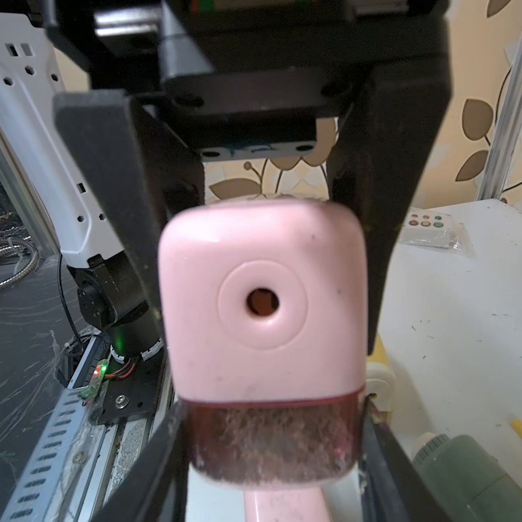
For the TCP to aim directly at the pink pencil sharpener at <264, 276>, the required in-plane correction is 0.3 cm left and 5.3 cm up.
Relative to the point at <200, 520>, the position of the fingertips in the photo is higher.
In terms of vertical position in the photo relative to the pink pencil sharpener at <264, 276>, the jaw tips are further down.
